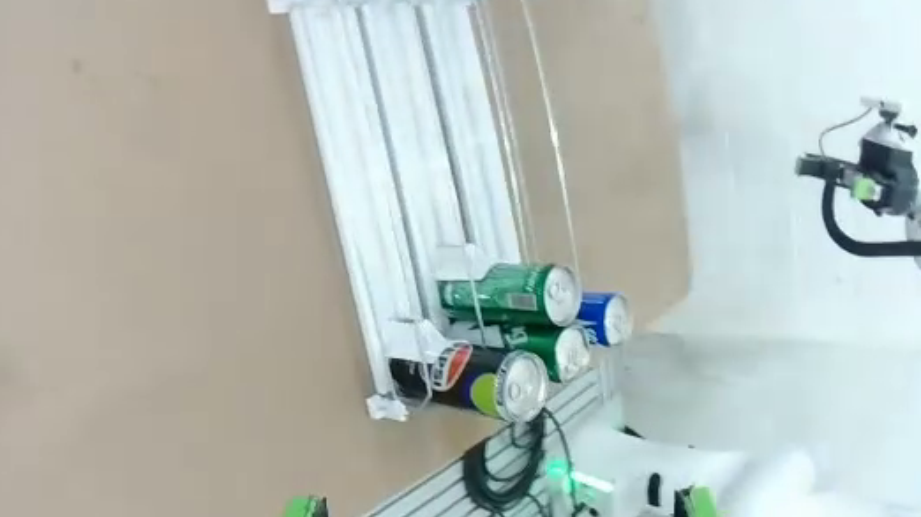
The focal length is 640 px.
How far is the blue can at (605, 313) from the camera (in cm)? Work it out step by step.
Actual span ≈ 4.7 cm
Endpoints: (605, 293), (605, 344)
Apparent span = 344 − 293 = 51 px
Depth = focal length × actual span ÷ apparent span = 640 × 4.7 ÷ 51 = 59.0 cm
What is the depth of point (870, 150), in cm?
60.6
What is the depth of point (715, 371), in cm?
185.7
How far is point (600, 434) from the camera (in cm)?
104.8
